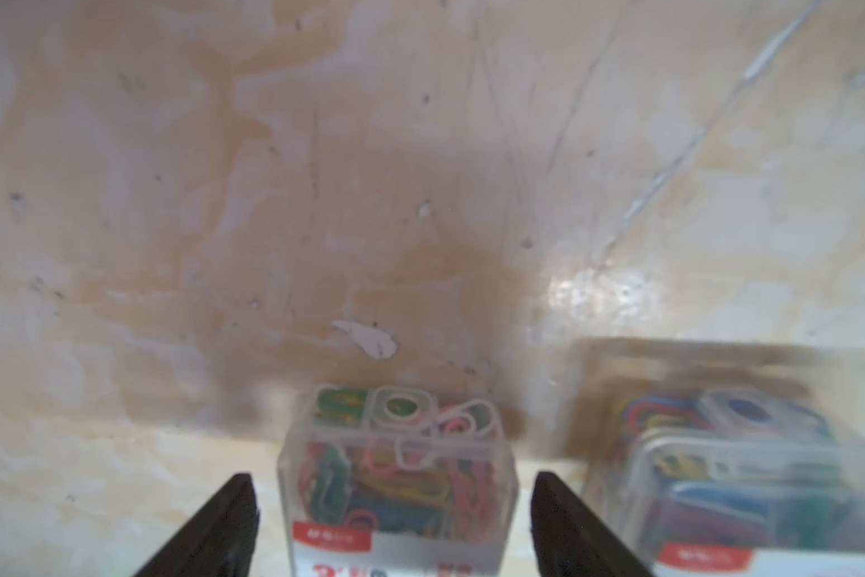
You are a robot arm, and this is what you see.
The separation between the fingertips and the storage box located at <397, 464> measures 2.2 centimetres.
